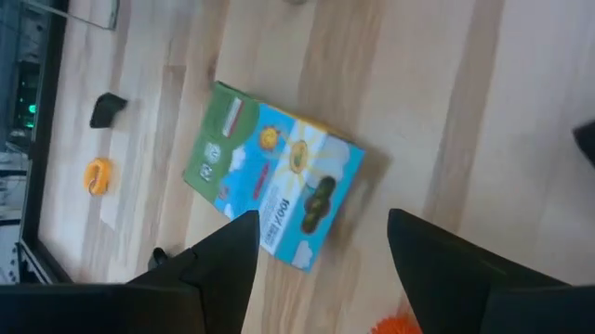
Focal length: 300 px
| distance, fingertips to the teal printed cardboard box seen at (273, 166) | 5.9 centimetres. |
